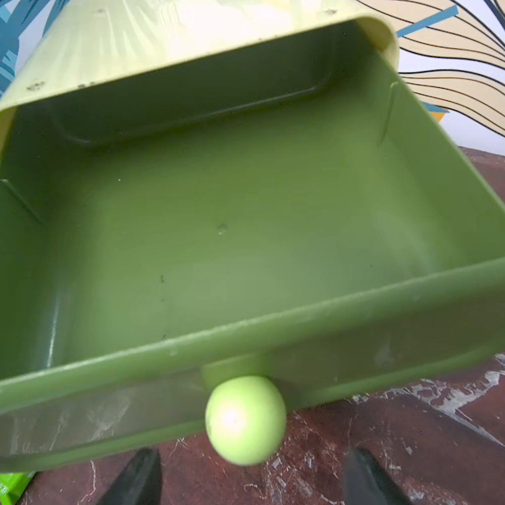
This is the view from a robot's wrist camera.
Q1. need width of the round green knob at (246, 405)
Report lengths in mm.
A1. ~21 millimetres

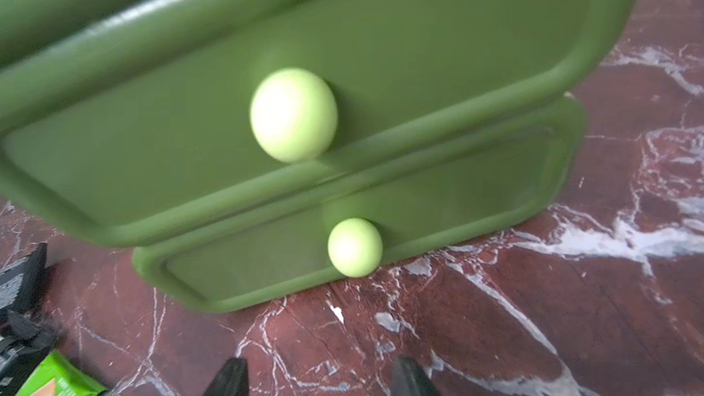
Q2. need width of the round pale green knob at (295, 116)
Report lengths in mm.
A2. ~24 millimetres

